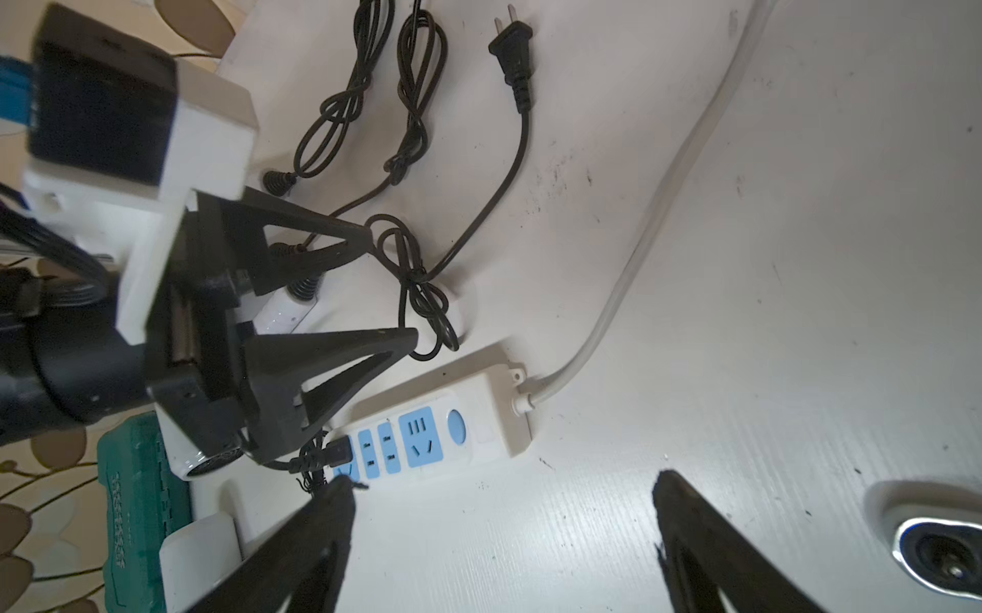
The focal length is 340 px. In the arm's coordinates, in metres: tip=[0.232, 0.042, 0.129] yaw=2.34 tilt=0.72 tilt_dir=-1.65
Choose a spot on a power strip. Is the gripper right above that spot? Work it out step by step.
Power strip: pixel (455, 428)
Going straight down, the gripper lands at: (603, 406)
Error right in the picture ≈ -0.086 m
Error up in the picture ≈ -0.018 m
Picture right, in the arm's axes = (cos(yaw), sin(yaw)) = (cos(2.34), sin(2.34)) = (-0.696, 0.718)
Picture up, in the arm's axes = (-sin(yaw), cos(yaw)) = (-0.718, -0.696)
Move = error right · picture right + error up · picture up = -0.086 · (-0.696, 0.718) + (-0.018) · (-0.718, -0.696) = (0.073, -0.049) m
New position = tip + move = (0.232, 0.042) + (0.073, -0.049) = (0.305, -0.007) m
Distance to move = √(0.073² + (-0.049)²) = 0.088 m
Lined up (within 0.02 m)? 0.088 ≥ 0.02, so no
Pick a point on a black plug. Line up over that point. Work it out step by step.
Black plug: pixel (509, 45)
Going straight down, the gripper lands at: (603, 406)
Error right in the picture ≈ -0.053 m
Error up in the picture ≈ 0.213 m
Picture right, in the arm's axes = (cos(yaw), sin(yaw)) = (cos(2.34), sin(2.34)) = (-0.696, 0.718)
Picture up, in the arm's axes = (-sin(yaw), cos(yaw)) = (-0.718, -0.696)
Move = error right · picture right + error up · picture up = -0.053 · (-0.696, 0.718) + 0.213 · (-0.718, -0.696) = (-0.116, -0.186) m
New position = tip + move = (0.232, 0.042) + (-0.116, -0.186) = (0.116, -0.144) m
Distance to move = √((-0.116)² + (-0.186)²) = 0.219 m
Already lined up (within 0.02 m)? 0.219 ≥ 0.02, so no
